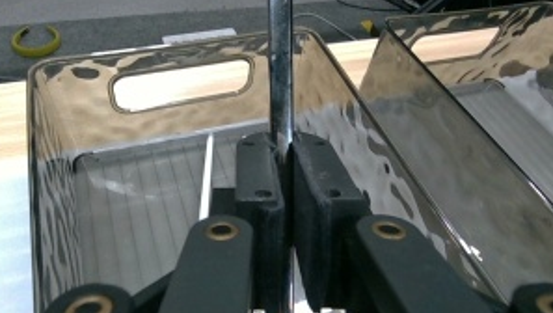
Q: What's the z-distance of the bin near [161, 90] from the camera?
A: It's 9.3 inches away.
Q: Give me the depth of point [49, 172].
A: It's 6.8 inches away.
Q: Hey, which is nearer the camera, point [17, 95] or point [54, 129]?
A: Point [54, 129].
Q: Distance of point [486, 224] from the lens?
A: The depth is 8.5 inches.
